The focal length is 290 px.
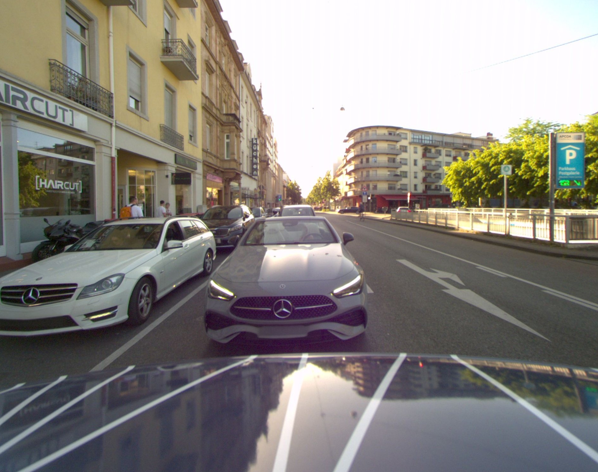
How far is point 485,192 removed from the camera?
94.9ft

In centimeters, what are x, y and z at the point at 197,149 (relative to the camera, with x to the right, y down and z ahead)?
(-639, -545, 1796)

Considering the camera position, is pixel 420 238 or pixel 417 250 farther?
pixel 420 238

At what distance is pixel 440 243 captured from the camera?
1243 centimetres

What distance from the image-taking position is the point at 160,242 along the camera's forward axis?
16.6 feet

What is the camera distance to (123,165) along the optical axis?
13.3 metres

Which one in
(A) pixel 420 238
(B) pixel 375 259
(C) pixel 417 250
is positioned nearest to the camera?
(B) pixel 375 259

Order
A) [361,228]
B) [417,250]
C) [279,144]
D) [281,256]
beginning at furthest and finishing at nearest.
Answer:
[279,144]
[361,228]
[417,250]
[281,256]

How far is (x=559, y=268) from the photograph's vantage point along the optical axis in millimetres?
7681

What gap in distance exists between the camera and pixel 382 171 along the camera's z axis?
5968 centimetres

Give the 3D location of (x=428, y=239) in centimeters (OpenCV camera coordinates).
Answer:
(616, 17, 1365)

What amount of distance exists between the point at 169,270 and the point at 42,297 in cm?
168

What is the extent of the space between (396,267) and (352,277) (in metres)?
4.68

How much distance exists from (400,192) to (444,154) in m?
17.5

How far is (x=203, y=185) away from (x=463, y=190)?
2768 centimetres

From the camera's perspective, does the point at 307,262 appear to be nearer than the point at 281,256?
Yes

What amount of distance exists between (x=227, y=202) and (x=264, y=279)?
23.4 metres

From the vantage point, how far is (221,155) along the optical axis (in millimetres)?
23245

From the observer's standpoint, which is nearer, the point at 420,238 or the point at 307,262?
the point at 307,262

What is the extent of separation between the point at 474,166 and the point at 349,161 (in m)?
42.5

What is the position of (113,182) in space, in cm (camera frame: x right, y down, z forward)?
(-653, -192, 1021)

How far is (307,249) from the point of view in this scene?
512cm

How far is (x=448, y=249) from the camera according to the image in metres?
10.8
